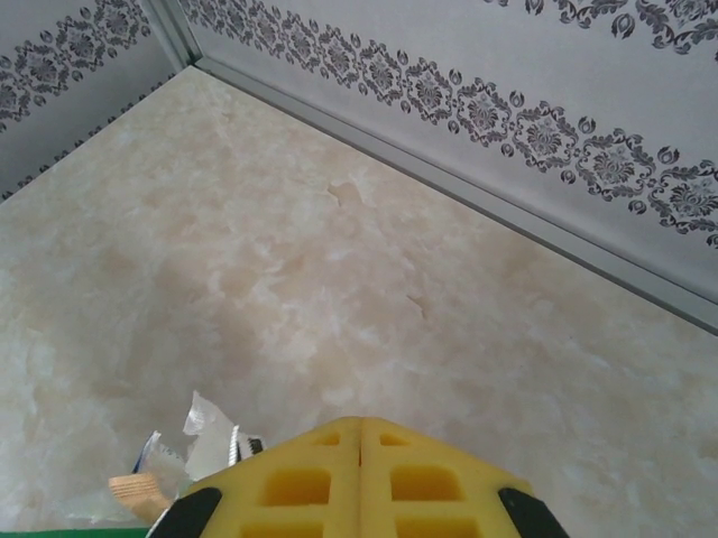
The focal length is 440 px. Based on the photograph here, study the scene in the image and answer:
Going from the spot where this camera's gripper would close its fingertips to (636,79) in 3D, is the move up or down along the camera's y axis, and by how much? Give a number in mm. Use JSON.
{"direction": "up", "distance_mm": 164}

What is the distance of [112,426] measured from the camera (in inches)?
14.74

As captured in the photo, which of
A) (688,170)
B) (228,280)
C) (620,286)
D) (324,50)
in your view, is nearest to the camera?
(688,170)

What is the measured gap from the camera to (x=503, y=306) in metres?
0.38

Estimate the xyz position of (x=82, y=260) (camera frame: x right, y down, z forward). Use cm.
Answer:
(-30.4, -1.5, 48.0)

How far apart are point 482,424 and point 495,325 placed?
0.268 feet

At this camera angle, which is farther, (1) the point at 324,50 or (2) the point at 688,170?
(1) the point at 324,50

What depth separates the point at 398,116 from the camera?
18.69 inches

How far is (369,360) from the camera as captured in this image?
0.37 metres

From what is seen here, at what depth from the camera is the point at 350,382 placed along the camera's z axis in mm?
362

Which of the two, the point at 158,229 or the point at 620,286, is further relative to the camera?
the point at 158,229

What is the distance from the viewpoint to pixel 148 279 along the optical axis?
451 millimetres

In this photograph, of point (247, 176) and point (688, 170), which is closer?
point (688, 170)

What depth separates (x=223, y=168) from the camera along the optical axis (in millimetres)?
518

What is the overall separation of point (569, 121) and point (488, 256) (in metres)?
0.13

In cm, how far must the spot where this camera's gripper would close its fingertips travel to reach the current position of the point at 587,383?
29.8

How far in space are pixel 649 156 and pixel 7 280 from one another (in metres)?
0.63

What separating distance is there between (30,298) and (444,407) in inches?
17.29

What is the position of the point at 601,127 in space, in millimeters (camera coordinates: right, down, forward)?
(182, -110, 328)

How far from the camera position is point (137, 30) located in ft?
2.08

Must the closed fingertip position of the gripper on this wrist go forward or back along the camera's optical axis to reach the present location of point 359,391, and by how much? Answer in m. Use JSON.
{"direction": "forward", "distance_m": 0.263}

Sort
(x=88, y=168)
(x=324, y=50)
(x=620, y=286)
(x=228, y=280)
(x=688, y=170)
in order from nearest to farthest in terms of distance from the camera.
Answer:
(x=688, y=170) → (x=620, y=286) → (x=228, y=280) → (x=324, y=50) → (x=88, y=168)

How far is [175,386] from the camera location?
1.262 feet

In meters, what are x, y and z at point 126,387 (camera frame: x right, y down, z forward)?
(-0.209, 0.102, 0.392)

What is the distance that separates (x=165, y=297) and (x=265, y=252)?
108mm

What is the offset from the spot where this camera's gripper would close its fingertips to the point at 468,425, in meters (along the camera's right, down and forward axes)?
(0.081, 0.079, 0.237)

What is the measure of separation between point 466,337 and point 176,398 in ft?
0.83
